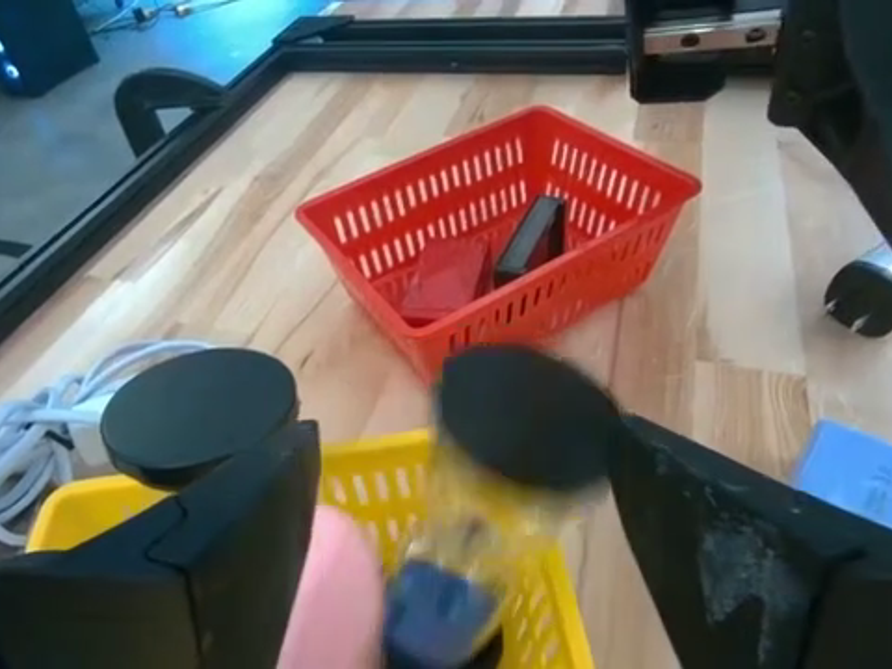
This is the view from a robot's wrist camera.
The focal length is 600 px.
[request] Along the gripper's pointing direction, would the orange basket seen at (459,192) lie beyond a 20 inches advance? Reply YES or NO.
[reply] NO.
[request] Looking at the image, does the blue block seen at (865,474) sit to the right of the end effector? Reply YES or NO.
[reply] YES.
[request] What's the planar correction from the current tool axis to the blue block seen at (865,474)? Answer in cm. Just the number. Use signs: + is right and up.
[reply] (13.3, -5.0)
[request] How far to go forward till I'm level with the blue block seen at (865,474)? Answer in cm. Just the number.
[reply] 6.8
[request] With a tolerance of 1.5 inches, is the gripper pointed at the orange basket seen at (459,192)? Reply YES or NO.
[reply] YES.
